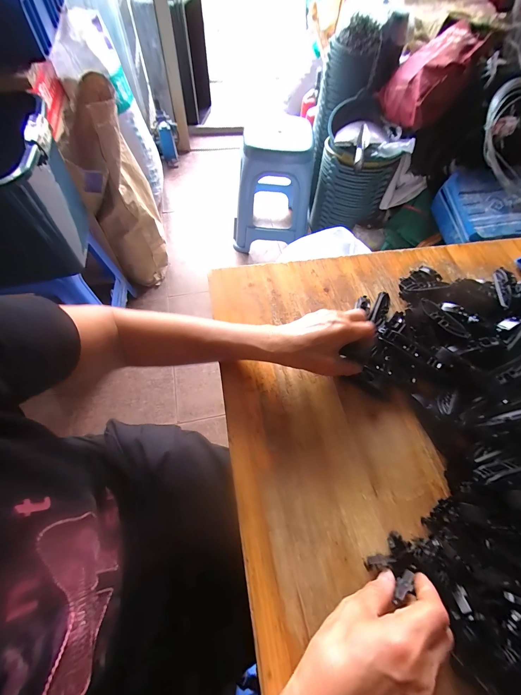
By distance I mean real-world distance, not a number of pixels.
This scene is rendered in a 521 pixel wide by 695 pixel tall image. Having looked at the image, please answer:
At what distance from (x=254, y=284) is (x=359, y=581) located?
1.200ft

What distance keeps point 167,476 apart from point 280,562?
17.4cm

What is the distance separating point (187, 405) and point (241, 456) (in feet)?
2.82

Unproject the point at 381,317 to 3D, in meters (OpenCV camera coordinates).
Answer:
(0.169, -0.041, 0.380)

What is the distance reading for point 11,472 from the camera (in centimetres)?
18.6

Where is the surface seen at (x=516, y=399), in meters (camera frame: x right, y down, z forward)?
(0.304, 0.061, 0.325)

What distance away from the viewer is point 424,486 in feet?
0.98

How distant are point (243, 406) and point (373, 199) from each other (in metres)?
1.22

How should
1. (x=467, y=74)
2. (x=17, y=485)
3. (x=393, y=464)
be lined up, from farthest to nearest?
(x=467, y=74), (x=393, y=464), (x=17, y=485)

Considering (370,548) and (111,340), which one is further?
(111,340)

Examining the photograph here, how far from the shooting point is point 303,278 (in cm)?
42.8

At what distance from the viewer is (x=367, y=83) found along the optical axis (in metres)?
1.07

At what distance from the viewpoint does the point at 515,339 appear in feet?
1.15

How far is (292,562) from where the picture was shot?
0.26 meters

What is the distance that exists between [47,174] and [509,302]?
3.408 ft

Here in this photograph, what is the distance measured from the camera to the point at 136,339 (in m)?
0.32

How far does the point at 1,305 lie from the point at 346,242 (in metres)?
0.82

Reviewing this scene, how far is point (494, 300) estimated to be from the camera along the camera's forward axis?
40.2 cm

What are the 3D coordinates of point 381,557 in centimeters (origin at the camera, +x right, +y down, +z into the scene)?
(11.6, 20.1, 26.2)

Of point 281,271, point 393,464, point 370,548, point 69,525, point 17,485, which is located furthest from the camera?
point 281,271

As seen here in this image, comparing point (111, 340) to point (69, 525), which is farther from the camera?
point (111, 340)

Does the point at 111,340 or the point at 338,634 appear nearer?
the point at 338,634

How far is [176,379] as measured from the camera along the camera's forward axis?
1.16 meters
